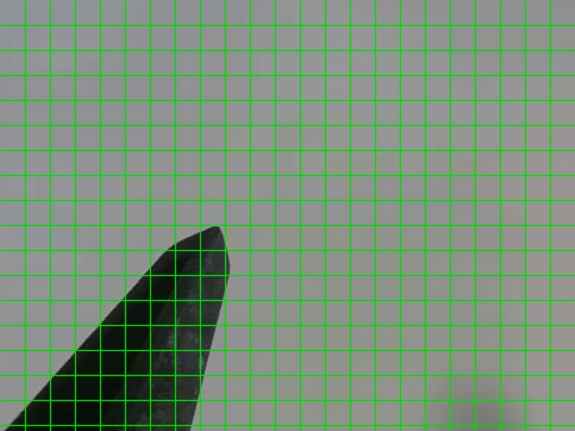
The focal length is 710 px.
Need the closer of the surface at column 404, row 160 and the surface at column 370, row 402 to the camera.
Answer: the surface at column 370, row 402
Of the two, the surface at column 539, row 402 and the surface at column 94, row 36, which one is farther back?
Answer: the surface at column 94, row 36
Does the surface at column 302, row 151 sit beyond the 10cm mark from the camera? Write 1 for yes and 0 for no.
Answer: 1
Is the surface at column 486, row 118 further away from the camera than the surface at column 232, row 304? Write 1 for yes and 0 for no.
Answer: 1
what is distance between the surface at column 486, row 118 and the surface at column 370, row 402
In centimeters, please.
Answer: about 13.4cm
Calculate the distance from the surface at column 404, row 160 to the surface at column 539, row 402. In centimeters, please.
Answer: about 10.9cm
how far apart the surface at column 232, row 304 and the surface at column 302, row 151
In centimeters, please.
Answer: about 7.4cm
